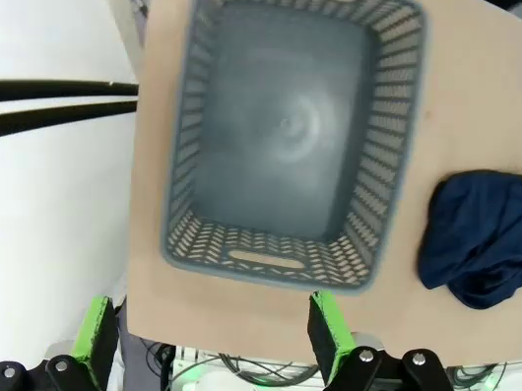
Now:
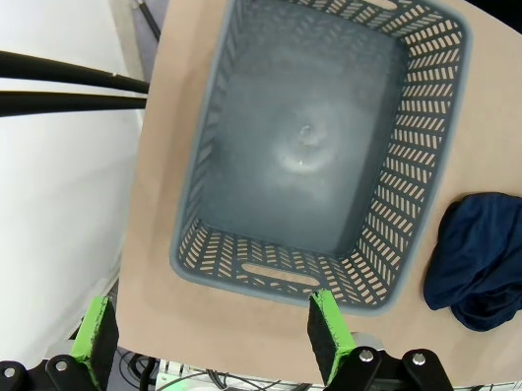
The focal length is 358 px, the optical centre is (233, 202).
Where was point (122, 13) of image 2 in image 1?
[124, 17]
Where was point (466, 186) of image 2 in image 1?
[452, 165]
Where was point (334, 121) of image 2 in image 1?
[312, 112]
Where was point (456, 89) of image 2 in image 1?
[419, 72]
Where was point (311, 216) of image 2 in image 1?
[298, 203]
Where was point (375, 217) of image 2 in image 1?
[357, 201]
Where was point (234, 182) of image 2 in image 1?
[223, 176]
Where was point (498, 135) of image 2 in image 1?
[484, 112]
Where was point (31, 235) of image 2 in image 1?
[48, 237]
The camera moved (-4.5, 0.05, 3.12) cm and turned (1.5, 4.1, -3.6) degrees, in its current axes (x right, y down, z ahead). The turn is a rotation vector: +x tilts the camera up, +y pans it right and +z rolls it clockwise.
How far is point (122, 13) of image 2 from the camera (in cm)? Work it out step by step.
In image 1: (124, 17)
Lens distortion: too large to triangulate
Depth by eye ≈ 116.0 cm
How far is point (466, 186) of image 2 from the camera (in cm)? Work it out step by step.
In image 1: (452, 165)
Lens distortion: too large to triangulate
Depth by eye ≈ 41.8 cm
